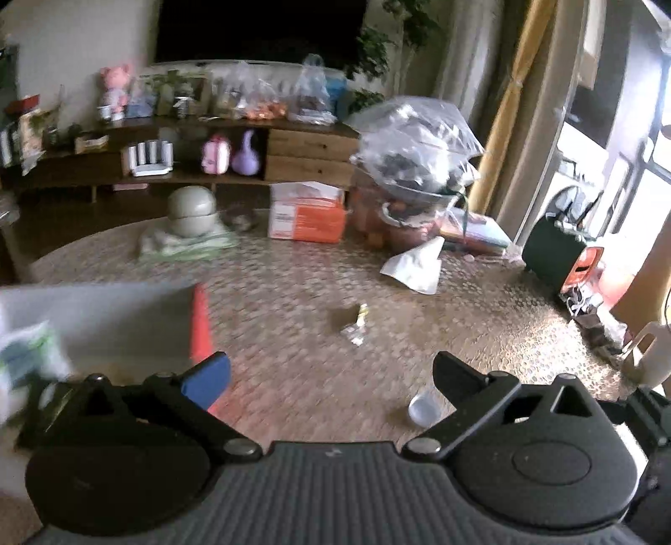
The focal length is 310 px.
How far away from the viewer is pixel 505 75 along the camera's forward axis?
1.246 metres

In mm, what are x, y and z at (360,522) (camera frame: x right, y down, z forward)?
(4, 40, 40)

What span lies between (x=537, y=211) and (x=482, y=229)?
4.210 ft

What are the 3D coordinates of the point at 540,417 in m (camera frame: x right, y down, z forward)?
(0.052, 0.035, 0.061)

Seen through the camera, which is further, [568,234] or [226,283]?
[568,234]

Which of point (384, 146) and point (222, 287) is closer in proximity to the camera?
point (222, 287)

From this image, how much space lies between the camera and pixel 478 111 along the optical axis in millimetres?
1473

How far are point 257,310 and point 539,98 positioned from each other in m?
1.772

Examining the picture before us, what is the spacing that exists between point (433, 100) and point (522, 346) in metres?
0.430

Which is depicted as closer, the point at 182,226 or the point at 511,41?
the point at 182,226

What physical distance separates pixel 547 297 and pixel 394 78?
1531mm

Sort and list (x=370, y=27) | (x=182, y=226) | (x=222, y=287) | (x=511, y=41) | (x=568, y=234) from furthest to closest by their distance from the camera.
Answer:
(x=370, y=27), (x=511, y=41), (x=568, y=234), (x=182, y=226), (x=222, y=287)

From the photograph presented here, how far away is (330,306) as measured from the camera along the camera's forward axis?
1.470ft

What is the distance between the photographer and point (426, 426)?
31.1 centimetres

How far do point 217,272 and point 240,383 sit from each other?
205mm

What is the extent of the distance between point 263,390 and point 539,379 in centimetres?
39.8

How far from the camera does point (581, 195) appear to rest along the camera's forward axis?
161.8cm

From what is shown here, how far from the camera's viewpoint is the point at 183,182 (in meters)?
1.584

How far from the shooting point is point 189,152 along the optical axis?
1.680 metres

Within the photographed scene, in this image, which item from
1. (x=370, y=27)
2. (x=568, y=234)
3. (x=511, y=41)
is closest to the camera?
(x=568, y=234)

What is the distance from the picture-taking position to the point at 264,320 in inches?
15.86

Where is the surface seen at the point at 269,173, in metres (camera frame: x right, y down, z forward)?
(-0.345, -0.576, 1.627)

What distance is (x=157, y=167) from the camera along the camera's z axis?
1.566m
